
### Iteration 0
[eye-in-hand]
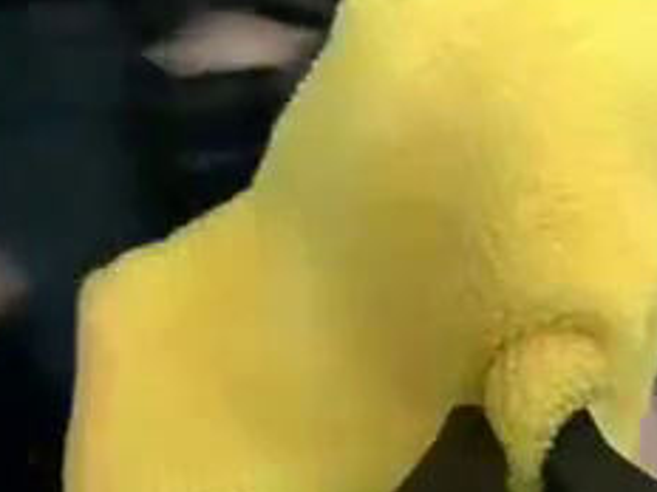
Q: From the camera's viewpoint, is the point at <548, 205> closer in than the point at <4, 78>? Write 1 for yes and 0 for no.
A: 1
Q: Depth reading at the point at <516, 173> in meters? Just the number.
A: 0.103

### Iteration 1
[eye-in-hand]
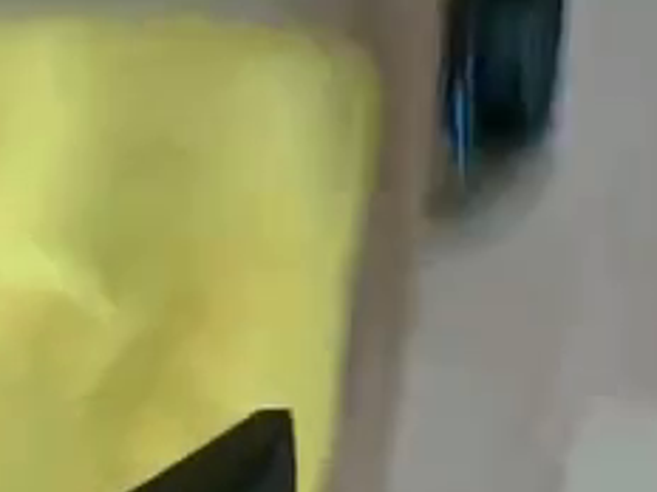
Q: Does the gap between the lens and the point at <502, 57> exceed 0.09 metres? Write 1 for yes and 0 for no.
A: 1
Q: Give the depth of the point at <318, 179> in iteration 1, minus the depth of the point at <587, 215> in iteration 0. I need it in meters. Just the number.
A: 0.075
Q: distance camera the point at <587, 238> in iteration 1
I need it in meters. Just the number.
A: 0.210
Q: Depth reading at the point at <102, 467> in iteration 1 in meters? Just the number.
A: 0.178
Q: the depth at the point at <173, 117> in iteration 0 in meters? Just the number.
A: 0.216
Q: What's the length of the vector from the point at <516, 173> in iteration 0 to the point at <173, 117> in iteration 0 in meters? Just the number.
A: 0.128
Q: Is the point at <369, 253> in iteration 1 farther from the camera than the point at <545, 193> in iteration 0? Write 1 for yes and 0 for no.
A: 1
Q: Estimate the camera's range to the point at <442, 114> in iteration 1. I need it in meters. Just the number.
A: 0.206
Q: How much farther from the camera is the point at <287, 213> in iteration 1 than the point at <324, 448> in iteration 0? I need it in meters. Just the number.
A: 0.064
